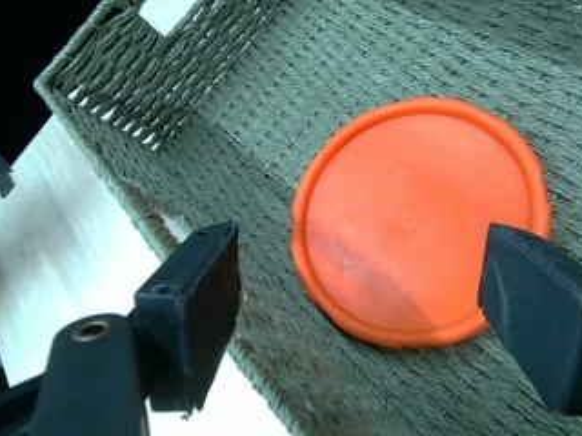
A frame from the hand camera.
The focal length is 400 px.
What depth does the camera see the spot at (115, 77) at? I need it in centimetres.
31.9cm
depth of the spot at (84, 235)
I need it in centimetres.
41.4cm
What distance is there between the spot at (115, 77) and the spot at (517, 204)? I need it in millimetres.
301mm
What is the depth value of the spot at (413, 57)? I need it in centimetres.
28.3cm
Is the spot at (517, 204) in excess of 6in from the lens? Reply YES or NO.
YES
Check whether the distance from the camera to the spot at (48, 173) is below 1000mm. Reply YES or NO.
YES
